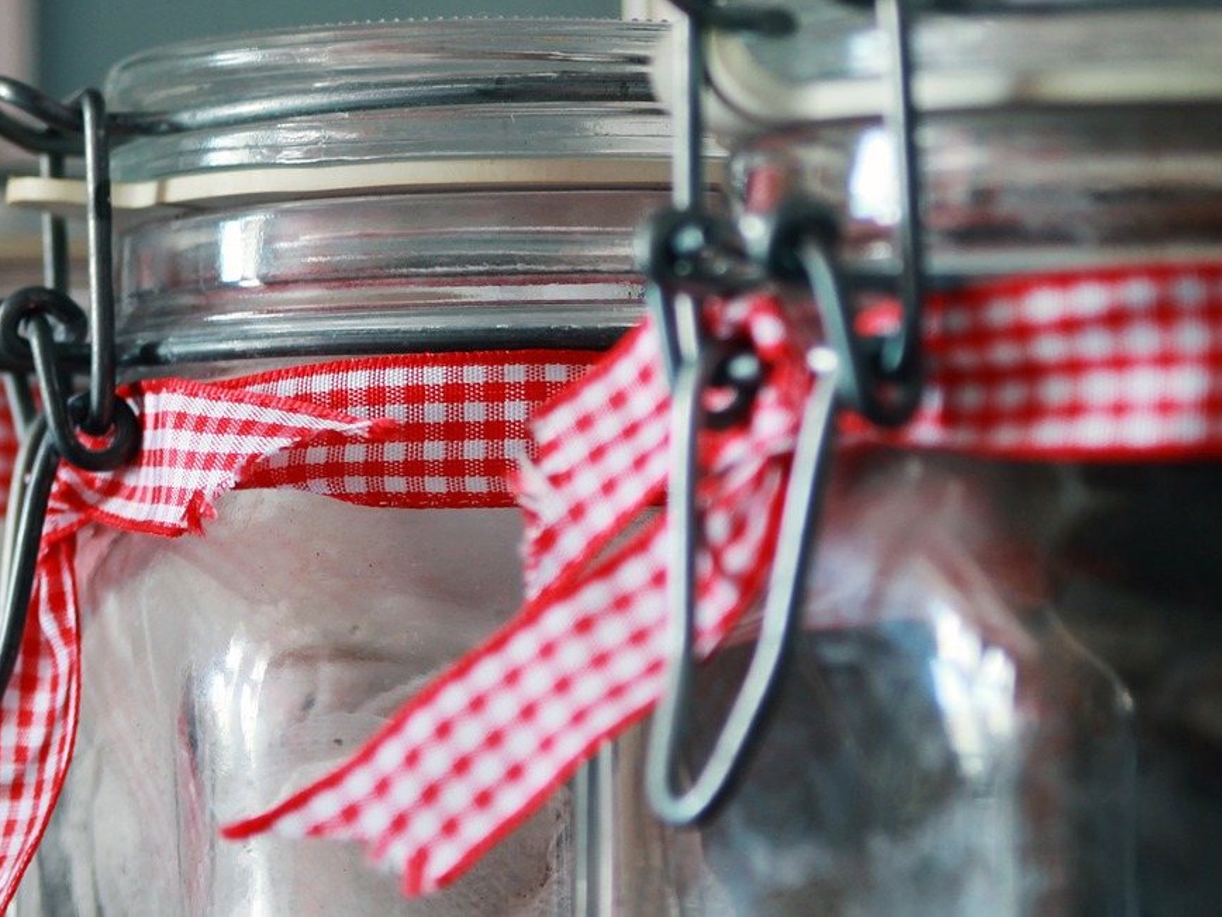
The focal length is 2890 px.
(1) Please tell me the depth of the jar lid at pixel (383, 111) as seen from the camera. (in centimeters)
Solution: 36.8 centimeters
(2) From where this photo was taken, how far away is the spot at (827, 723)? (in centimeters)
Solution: 31.8 centimeters
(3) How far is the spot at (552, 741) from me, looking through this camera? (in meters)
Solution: 0.318 meters
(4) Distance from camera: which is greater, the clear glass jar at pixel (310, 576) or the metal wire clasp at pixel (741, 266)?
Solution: The clear glass jar
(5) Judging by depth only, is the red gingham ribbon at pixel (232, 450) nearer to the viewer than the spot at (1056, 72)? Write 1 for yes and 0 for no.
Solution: 0
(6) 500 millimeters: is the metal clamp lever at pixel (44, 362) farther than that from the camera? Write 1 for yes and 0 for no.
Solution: 0
